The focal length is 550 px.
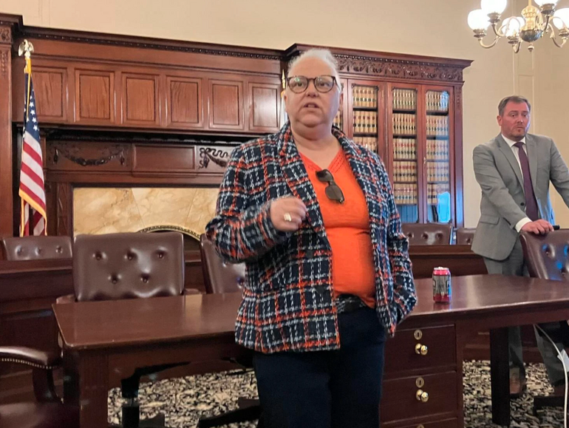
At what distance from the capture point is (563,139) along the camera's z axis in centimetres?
718

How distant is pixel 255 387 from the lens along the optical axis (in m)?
3.25

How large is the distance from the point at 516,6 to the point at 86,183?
6119mm

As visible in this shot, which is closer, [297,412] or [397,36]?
[297,412]

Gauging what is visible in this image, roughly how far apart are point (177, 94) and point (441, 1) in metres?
3.91

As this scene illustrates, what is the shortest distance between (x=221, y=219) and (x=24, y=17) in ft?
17.4

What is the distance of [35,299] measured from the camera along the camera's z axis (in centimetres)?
267

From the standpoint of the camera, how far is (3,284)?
254 cm

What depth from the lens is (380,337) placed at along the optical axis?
1.39 m

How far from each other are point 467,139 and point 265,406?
22.2 feet

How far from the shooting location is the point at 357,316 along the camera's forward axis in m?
1.33

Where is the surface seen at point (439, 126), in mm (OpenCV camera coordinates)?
(1880, -1059, 6668)

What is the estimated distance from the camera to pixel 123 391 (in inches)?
86.8

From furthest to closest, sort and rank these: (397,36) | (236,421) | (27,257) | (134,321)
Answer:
1. (397,36)
2. (27,257)
3. (236,421)
4. (134,321)

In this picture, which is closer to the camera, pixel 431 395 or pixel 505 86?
pixel 431 395

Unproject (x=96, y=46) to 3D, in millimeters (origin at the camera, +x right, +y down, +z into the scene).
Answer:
(-1872, -1662, 5465)

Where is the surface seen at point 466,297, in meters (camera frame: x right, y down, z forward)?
(0.68, 0.31, 2.05)

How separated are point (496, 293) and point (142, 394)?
2052 mm

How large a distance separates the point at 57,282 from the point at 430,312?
1.87 metres

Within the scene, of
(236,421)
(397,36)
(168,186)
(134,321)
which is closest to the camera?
(134,321)

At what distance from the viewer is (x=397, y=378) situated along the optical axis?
6.06ft

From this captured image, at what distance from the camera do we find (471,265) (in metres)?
3.45

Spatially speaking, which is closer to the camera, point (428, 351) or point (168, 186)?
point (428, 351)
